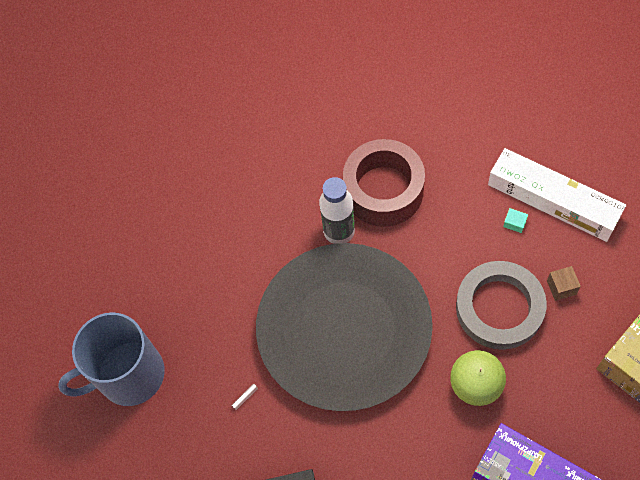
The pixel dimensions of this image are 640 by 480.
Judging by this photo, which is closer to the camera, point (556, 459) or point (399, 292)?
point (556, 459)

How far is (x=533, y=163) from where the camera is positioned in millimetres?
1283

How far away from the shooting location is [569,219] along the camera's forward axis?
1274 millimetres

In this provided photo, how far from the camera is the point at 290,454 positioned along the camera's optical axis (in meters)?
1.182

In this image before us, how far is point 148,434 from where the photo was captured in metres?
1.204

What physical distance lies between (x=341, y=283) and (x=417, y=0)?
48.5cm

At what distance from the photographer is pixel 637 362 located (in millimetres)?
1145

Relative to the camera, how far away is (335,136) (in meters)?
1.366

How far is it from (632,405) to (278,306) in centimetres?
46.9

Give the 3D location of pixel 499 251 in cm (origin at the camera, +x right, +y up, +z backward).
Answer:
(24.4, -1.6, -127.6)

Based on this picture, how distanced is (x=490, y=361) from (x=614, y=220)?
26.6 cm

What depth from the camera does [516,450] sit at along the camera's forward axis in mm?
1100

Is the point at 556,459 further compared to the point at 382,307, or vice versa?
the point at 382,307

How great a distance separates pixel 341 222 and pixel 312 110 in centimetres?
23.2

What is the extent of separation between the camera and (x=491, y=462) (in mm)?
1096

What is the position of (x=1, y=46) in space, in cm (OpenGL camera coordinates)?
(-49.9, 30.3, -147.1)

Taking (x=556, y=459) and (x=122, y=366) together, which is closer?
(x=556, y=459)

